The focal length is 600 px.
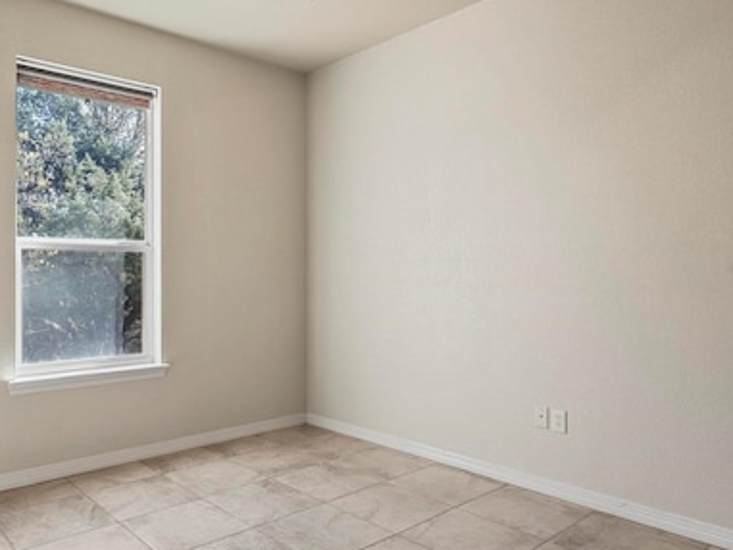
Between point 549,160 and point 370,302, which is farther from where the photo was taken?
point 370,302

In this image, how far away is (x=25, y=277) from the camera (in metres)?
2.87

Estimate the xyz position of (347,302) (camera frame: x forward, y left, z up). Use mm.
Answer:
(4022, 141, -183)

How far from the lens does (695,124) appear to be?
8.76 feet

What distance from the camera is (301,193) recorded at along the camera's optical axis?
4.22 m

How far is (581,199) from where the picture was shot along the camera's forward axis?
9.79ft

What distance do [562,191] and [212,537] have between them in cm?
222

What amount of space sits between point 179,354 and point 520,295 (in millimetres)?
1939

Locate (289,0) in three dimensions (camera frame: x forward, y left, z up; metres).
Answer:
(3.09, 0.41, 1.42)

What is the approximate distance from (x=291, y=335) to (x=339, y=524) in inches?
68.9

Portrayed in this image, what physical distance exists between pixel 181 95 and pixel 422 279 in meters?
1.81

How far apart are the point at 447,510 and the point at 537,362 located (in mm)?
849

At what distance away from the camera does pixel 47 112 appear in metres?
2.95

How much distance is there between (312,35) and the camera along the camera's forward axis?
3567 millimetres

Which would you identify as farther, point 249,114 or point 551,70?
point 249,114

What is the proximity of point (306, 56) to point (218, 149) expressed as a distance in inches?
34.0

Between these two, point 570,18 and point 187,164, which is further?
point 187,164

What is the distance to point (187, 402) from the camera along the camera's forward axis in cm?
355

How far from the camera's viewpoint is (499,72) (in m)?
3.25

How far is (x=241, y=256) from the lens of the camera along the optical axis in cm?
383

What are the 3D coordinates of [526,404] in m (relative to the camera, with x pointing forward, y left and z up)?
(3.18, -0.77, -0.65)
